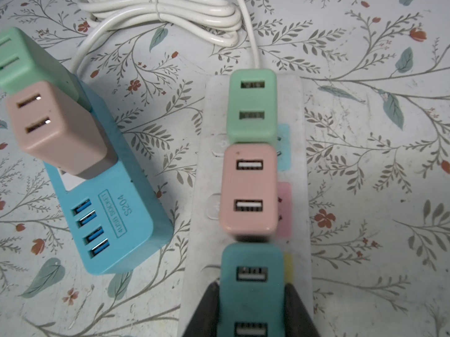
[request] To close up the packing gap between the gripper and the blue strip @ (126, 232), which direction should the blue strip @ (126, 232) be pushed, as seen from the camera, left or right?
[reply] right
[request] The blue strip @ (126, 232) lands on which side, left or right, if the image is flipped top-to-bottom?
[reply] left
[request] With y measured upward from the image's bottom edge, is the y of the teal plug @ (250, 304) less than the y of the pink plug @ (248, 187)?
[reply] yes
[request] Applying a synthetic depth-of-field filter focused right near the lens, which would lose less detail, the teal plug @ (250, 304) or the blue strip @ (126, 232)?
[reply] the teal plug
